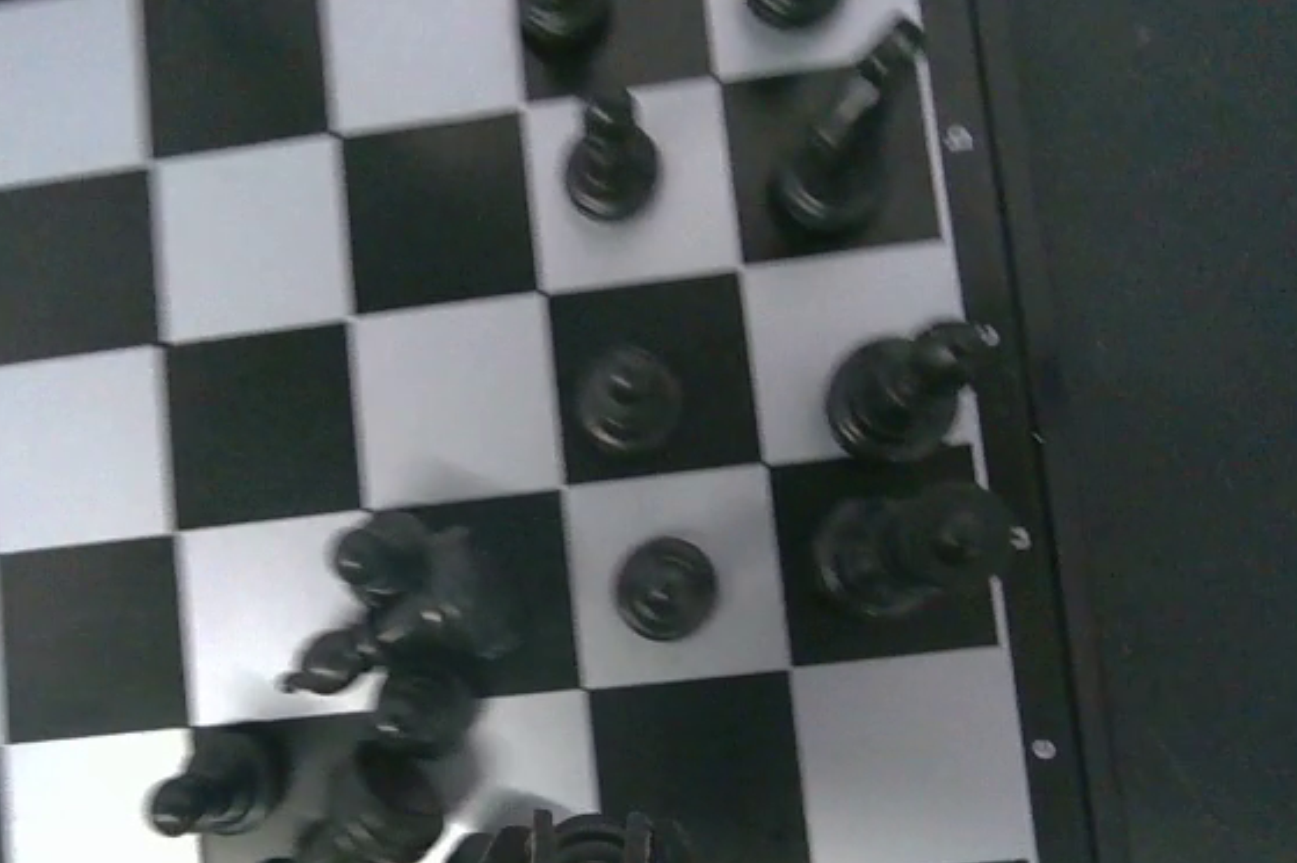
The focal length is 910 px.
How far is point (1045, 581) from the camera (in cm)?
13.6
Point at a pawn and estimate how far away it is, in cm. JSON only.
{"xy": [613, 158], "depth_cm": 13.4}
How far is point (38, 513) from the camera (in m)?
0.150
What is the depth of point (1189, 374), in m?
0.151
